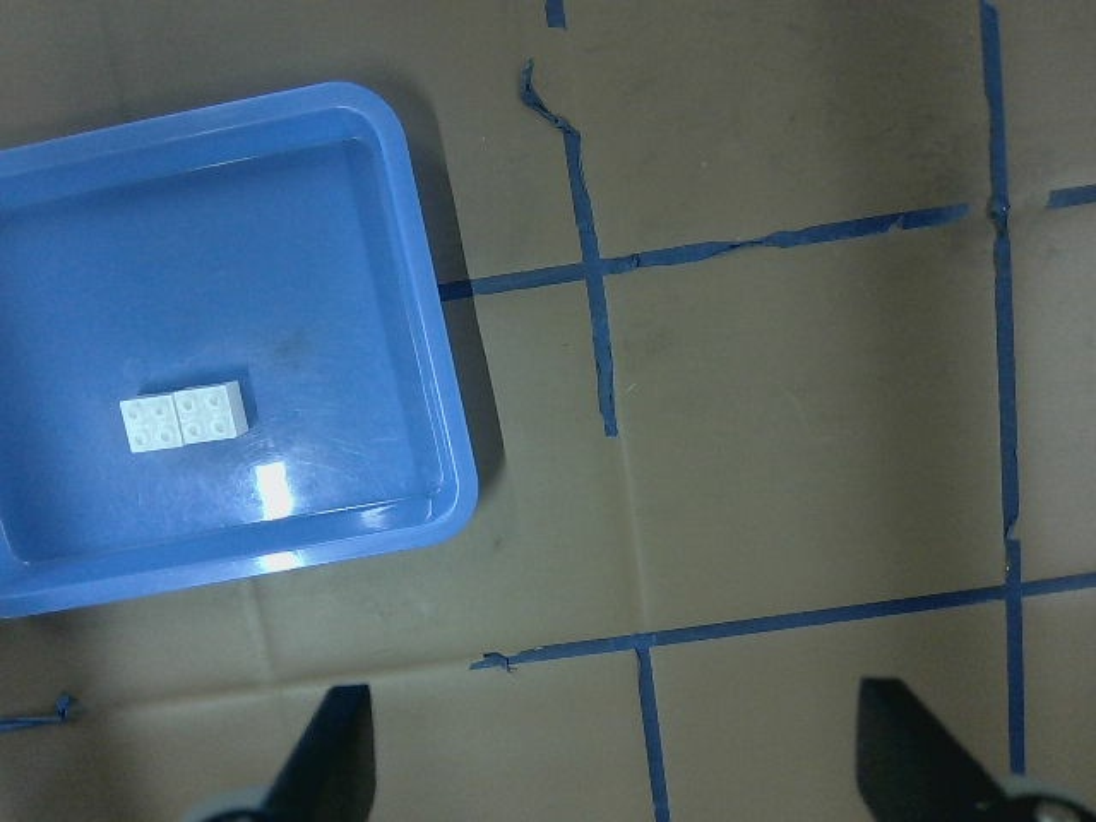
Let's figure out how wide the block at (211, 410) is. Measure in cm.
My estimate is 3.6 cm.
